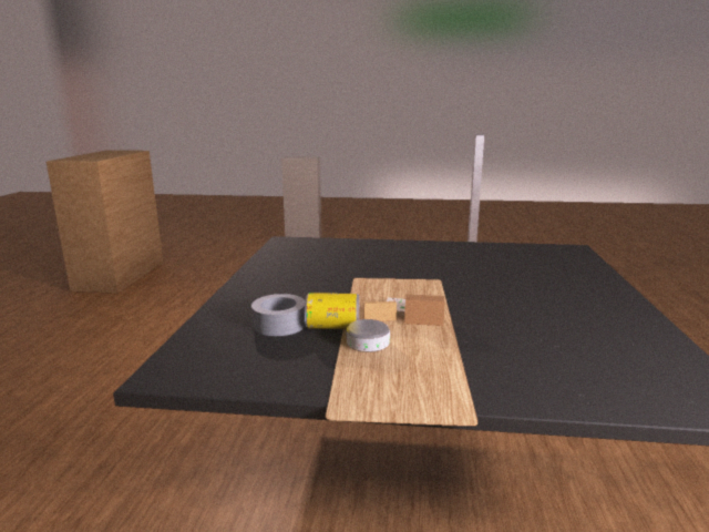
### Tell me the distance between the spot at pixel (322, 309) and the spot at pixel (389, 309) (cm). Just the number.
15.6

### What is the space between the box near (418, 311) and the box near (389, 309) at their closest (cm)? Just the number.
1.9

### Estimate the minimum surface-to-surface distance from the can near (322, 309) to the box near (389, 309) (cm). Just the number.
1.0

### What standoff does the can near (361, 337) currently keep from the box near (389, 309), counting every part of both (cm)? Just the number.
6.0

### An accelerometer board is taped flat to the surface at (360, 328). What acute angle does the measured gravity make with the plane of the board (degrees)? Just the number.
89

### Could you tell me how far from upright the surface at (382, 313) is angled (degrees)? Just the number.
0

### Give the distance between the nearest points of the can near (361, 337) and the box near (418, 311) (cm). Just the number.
7.9

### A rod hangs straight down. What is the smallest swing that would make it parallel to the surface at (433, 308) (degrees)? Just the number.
0

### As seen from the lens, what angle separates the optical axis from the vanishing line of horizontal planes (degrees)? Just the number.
18

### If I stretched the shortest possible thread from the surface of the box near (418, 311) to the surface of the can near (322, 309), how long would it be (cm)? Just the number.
9.7

